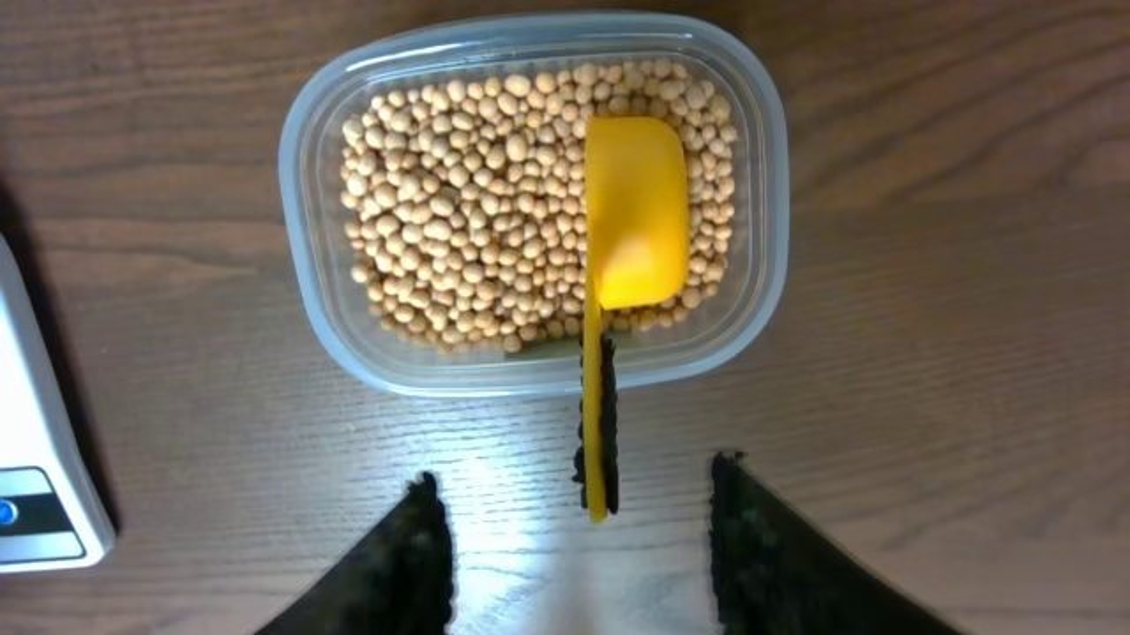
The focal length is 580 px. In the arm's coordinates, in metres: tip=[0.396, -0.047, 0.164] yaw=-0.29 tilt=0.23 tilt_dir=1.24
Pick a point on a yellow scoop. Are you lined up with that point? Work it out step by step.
Yellow scoop: pixel (632, 150)
Going straight down, the gripper lands at: (558, 350)
Offset right in the picture ~ 0.024 m
Offset up in the picture ~ 0.068 m
Picture right, in the arm's axes = (cos(yaw), sin(yaw)) = (cos(-0.29), sin(-0.29)) = (0.958, -0.286)
Picture up, in the arm's axes = (-sin(yaw), cos(yaw)) = (0.286, 0.958)
Move = offset right * picture right + offset up * picture up = 0.024 * (0.958, -0.286) + 0.068 * (0.286, 0.958) = (0.042, 0.058) m
Goal = tip + move = (0.396, -0.047) + (0.042, 0.058) = (0.438, 0.011) m
Distance to move = sqrt(0.042**2 + 0.058**2) = 0.072 m
Lined up (within 0.02 m)? 0.072 >= 0.02, so no
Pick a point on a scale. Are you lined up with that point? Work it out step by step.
Scale: pixel (57, 530)
Going straight down, the gripper lands at: (558, 350)
Offset right in the picture ~ -0.244 m
Offset up in the picture ~ -0.106 m
Picture right, in the arm's axes = (cos(yaw), sin(yaw)) = (cos(-0.29), sin(-0.29)) = (0.958, -0.286)
Picture up, in the arm's axes = (-sin(yaw), cos(yaw)) = (0.286, 0.958)
Move = offset right * picture right + offset up * picture up = -0.244 * (0.958, -0.286) + (-0.106) * (0.286, 0.958) = (-0.264, -0.032) m
Goal = tip + move = (0.396, -0.047) + (-0.264, -0.032) = (0.132, -0.079) m
Distance to move = sqrt((-0.264)**2 + (-0.032)**2) = 0.266 m
Lined up (within 0.02 m)? 0.266 >= 0.02, so no
